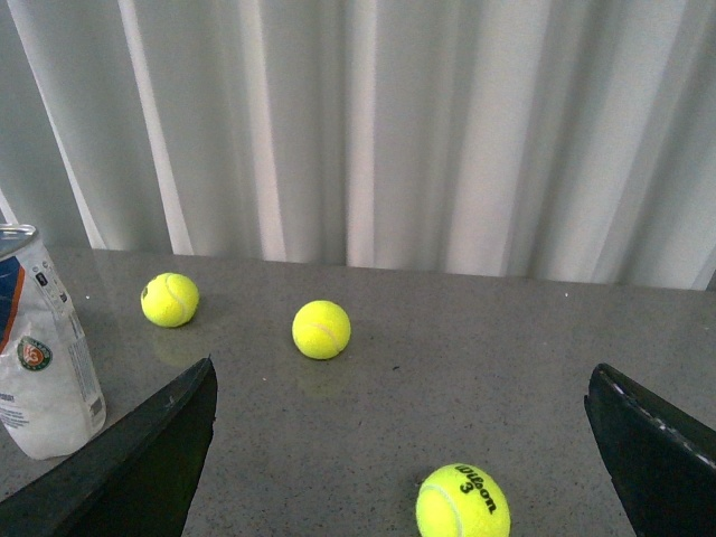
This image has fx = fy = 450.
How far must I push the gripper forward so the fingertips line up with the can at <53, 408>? 0.182 m.
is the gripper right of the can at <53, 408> Yes.
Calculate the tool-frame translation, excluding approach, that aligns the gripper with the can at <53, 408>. Left by 0.260 m / down by 0.209 m.
